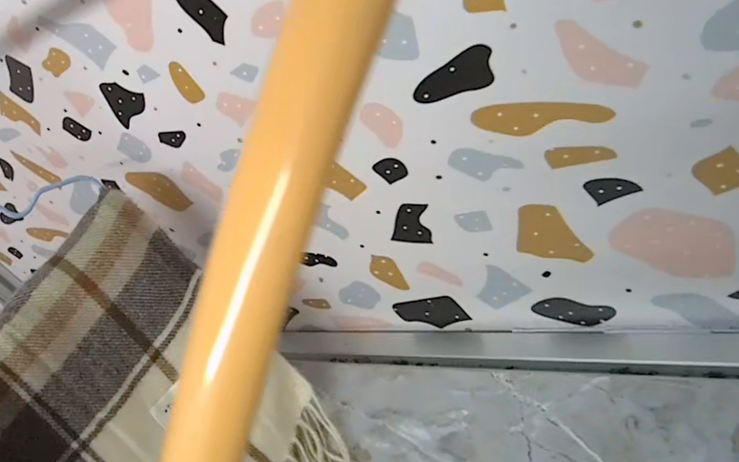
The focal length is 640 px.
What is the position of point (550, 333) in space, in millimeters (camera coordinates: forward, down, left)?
(516, 67, -115)

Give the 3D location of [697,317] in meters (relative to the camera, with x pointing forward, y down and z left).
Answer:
(0.477, 0.049, -0.186)

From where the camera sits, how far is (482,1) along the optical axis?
349 millimetres

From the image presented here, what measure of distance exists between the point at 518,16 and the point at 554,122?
0.218 feet

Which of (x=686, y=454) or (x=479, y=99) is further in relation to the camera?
(x=686, y=454)

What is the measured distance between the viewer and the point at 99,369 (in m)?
0.427

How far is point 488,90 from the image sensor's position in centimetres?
38.7

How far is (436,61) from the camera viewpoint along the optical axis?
1.250ft

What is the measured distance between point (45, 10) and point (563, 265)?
38.3 centimetres

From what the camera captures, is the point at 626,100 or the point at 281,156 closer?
the point at 281,156

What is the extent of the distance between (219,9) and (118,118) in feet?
0.476

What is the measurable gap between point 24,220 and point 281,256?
2.233 ft

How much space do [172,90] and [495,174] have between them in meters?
0.216

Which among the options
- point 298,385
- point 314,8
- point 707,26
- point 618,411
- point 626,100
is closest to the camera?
point 314,8

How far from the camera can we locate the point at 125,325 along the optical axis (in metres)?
0.439

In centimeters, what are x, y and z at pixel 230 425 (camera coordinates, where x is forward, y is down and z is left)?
(6.0, 1.7, 1.3)

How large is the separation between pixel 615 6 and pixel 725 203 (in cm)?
12.7

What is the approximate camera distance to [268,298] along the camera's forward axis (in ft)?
0.188

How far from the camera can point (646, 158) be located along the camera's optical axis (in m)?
0.399

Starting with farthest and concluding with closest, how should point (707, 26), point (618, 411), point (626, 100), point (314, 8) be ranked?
point (618, 411) > point (626, 100) > point (707, 26) > point (314, 8)

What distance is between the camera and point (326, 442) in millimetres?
515

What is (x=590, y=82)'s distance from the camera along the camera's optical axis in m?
0.372

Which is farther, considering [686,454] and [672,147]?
[686,454]
